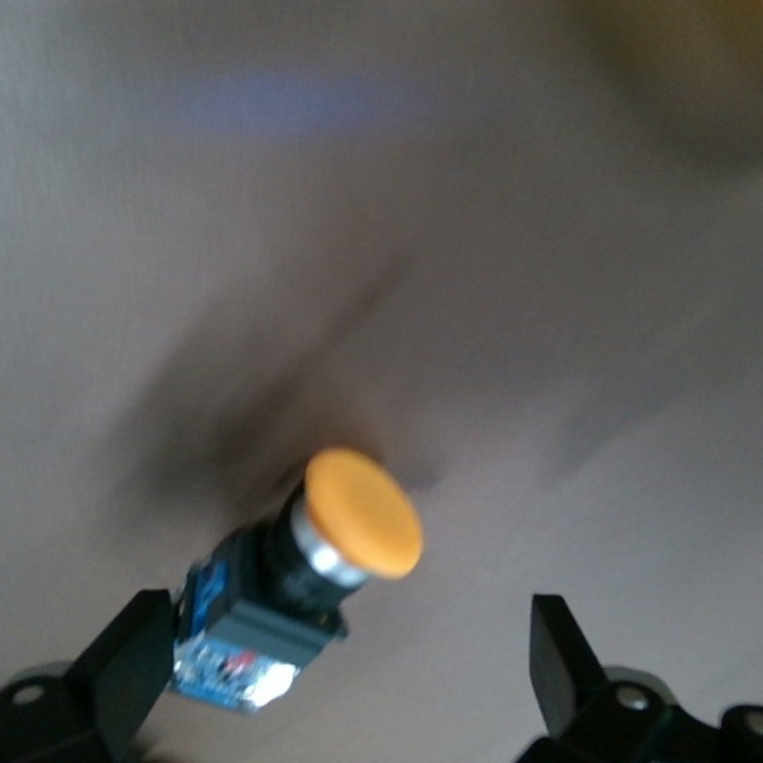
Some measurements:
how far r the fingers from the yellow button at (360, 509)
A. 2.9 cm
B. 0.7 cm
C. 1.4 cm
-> A. 2.9 cm
